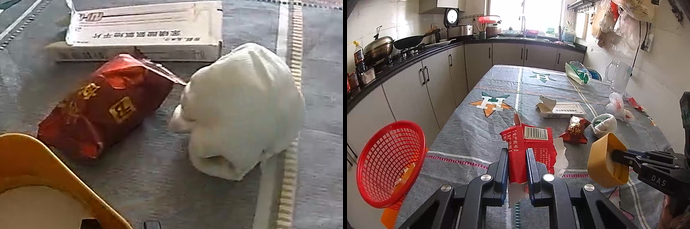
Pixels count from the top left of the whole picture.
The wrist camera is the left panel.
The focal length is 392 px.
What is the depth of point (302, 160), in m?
0.175
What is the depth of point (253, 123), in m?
0.144
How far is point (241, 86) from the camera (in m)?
0.142
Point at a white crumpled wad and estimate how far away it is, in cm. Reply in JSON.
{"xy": [239, 110], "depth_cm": 14.3}
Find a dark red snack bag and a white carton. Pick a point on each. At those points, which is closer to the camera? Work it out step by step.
Dark red snack bag: pixel (109, 104), depth: about 19.0 cm
White carton: pixel (153, 34), depth: about 24.2 cm
Compare the depths: 19.0 < 24.2
Answer: dark red snack bag
